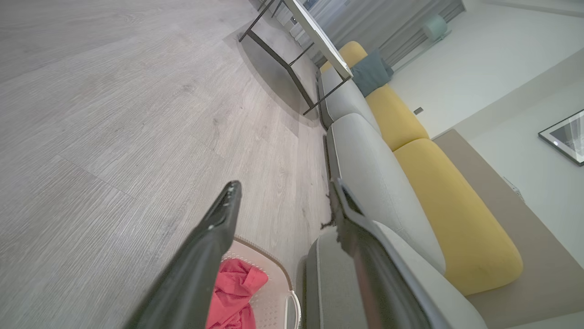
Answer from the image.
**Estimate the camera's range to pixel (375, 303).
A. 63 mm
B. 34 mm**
A

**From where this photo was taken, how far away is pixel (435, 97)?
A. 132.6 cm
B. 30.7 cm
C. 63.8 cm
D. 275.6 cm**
D

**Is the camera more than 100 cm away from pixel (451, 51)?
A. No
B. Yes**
B

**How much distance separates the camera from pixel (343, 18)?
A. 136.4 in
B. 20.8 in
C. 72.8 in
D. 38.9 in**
A

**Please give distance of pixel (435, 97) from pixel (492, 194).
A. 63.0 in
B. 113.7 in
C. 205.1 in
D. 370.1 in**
A

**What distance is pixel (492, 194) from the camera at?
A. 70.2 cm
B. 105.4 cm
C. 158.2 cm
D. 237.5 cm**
C

